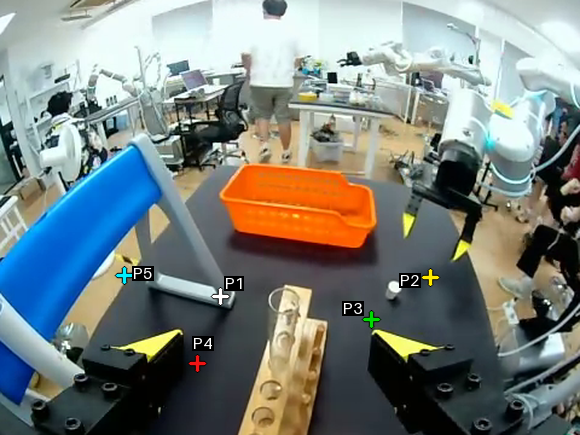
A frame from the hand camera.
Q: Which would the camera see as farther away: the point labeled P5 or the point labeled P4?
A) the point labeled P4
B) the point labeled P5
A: B
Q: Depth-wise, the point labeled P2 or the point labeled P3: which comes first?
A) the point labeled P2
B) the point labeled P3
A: B
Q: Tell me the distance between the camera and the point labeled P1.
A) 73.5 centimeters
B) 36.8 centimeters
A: B
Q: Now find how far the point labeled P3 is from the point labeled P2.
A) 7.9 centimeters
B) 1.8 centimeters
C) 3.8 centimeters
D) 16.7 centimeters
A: D
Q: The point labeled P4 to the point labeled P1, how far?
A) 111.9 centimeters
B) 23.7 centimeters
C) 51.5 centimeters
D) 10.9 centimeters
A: D
